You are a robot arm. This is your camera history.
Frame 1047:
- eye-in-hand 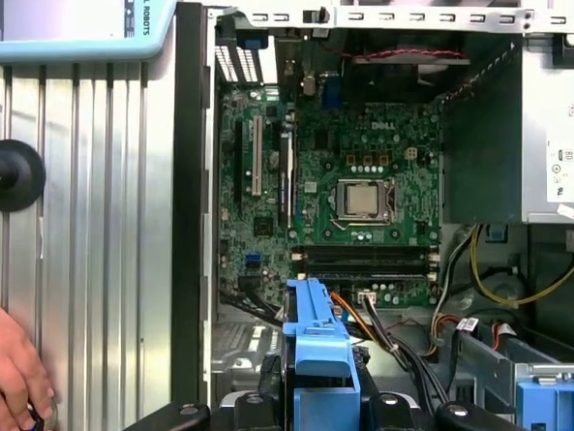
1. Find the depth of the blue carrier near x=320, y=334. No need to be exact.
5 in
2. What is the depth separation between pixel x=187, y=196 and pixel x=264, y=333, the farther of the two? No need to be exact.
4 in
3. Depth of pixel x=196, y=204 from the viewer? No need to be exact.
11 in
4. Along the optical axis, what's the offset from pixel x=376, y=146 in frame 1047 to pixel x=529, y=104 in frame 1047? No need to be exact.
-6 in
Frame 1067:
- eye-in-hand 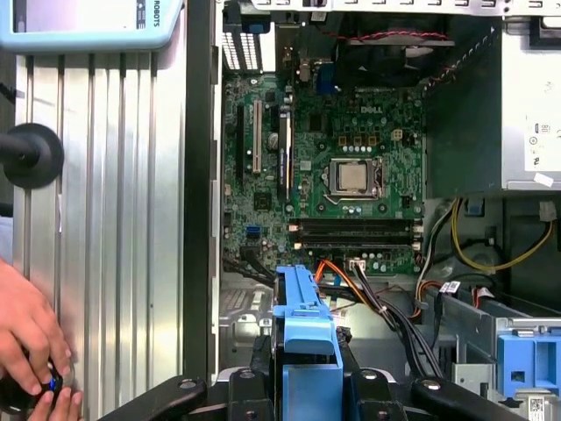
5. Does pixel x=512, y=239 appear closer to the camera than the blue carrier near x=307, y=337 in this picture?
No
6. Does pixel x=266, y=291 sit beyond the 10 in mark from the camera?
Yes
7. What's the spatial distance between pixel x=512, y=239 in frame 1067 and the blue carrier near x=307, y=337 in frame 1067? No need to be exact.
16 in
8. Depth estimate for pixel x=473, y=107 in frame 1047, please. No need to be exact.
15 in
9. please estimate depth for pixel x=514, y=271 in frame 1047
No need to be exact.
17 in
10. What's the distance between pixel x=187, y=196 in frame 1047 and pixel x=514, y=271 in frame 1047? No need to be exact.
15 in
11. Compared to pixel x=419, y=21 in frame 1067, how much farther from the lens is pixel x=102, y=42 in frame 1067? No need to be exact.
5 in
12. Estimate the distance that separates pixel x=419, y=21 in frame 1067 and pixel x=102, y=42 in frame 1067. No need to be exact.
14 in
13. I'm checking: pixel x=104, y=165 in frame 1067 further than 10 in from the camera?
Yes
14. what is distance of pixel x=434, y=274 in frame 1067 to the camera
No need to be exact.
17 in
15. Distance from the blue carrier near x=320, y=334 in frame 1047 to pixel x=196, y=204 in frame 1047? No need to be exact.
6 in
